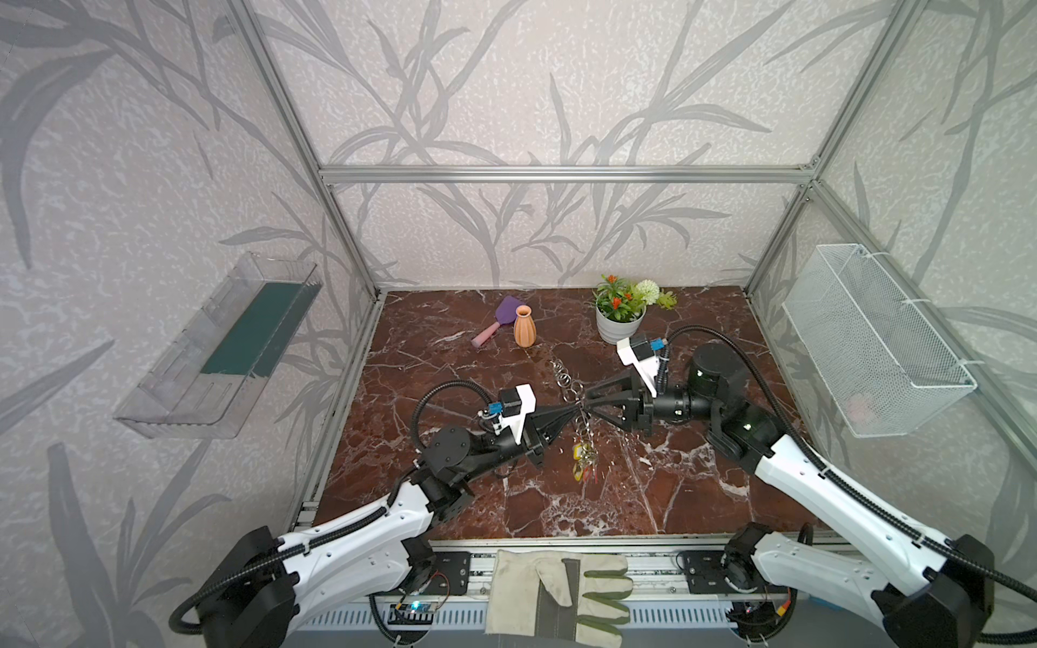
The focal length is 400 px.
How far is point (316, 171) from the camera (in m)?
0.932
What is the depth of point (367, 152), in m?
0.937
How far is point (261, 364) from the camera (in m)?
0.611
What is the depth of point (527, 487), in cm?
85.6
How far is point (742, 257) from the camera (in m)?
1.189
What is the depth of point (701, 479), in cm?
87.1
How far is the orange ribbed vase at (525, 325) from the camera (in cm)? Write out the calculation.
Endpoints: (525, 302), (525, 348)
Real size ≈ 12.7 cm
Size in the image = 348 − 302 = 46 px
Depth = focal length × real size ÷ size in the image = 400 × 12.7 ÷ 46 = 110.4 cm
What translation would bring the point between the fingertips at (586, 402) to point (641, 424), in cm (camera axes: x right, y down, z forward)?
7.6, 2.2, -4.8
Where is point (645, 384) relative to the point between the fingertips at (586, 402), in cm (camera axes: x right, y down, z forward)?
8.1, -3.5, -4.8
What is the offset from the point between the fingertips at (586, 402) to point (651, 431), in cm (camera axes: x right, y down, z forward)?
8.9, 3.3, -4.9
